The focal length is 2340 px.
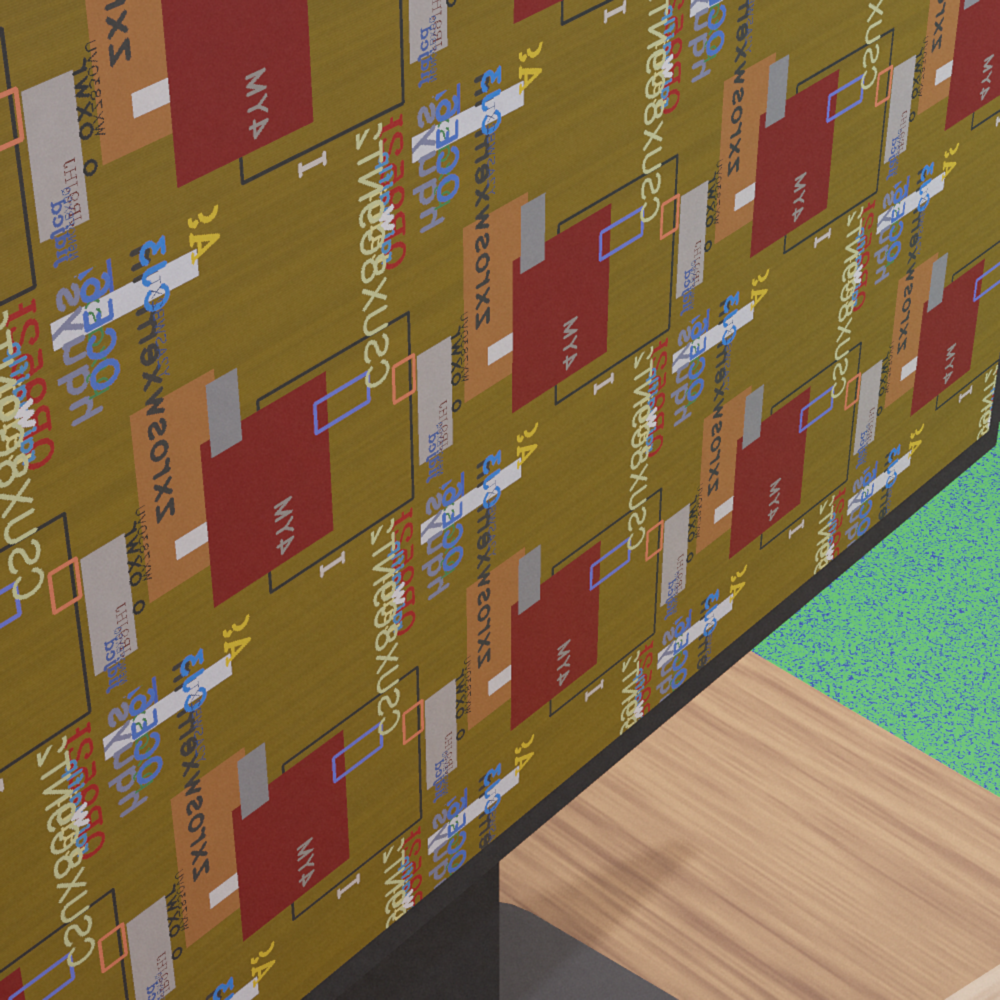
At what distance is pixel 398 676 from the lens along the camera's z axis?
58.7cm

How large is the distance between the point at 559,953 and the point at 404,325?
0.346 m

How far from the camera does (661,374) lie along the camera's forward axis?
24.96 inches

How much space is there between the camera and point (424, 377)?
0.548 m

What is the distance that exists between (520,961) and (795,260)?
280 millimetres

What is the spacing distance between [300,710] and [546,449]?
97 mm

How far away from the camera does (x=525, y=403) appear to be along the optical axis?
586 mm

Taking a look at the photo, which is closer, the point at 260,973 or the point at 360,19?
the point at 360,19

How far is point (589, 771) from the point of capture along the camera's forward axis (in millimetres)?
689

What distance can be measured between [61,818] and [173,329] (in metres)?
0.111

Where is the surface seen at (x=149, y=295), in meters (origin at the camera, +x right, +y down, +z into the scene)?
(-0.069, -0.041, 0.464)

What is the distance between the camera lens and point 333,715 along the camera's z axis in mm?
571

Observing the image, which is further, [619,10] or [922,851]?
[922,851]

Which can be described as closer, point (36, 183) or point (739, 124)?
point (36, 183)

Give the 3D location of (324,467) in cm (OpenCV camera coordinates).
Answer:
(-4.0, -0.7, 53.0)

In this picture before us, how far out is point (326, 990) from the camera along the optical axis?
2.027 ft

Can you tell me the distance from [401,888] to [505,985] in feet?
0.616

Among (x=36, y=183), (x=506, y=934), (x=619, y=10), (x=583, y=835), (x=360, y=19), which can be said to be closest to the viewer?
(x=36, y=183)

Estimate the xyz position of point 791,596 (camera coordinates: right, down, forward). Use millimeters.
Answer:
(94, 31, 754)

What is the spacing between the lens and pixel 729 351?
659 millimetres

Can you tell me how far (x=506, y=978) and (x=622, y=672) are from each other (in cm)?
17.2

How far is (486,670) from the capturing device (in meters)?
0.620

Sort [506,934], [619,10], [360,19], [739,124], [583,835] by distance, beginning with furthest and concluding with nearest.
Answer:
[583,835], [506,934], [739,124], [619,10], [360,19]
